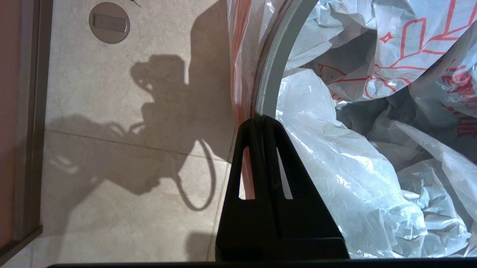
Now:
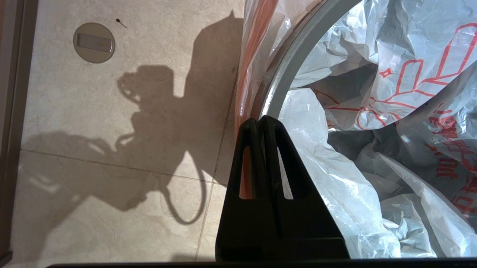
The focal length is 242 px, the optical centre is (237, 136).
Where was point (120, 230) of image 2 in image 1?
[139, 207]
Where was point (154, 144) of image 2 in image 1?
[170, 124]
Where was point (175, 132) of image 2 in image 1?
[190, 111]
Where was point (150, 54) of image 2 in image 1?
[164, 33]
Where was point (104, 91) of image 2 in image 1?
[120, 71]
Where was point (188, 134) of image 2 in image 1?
[203, 113]
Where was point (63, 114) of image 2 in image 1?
[82, 95]
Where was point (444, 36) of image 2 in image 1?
out of view
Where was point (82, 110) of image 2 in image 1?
[100, 91]
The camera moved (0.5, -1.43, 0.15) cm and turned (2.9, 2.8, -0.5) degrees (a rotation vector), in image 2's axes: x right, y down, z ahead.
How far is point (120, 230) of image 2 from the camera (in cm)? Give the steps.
Same point in image 1: (139, 207)
Lens distortion: small
Without the rotation = (139, 207) rotated by (-2.9, -2.8, 0.5) degrees = (122, 221)
Disparity in y = 221 - 230 = -9 px, too small to triangulate
Estimated depth ~ 40.7 cm
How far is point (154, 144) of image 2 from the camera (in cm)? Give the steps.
Same point in image 1: (170, 124)
Lens distortion: small
Without the rotation = (170, 124) rotated by (-2.9, -2.8, 0.5) degrees = (157, 136)
Disparity in y = 136 - 144 = -8 px, too small to triangulate
Estimated depth ~ 39.1 cm
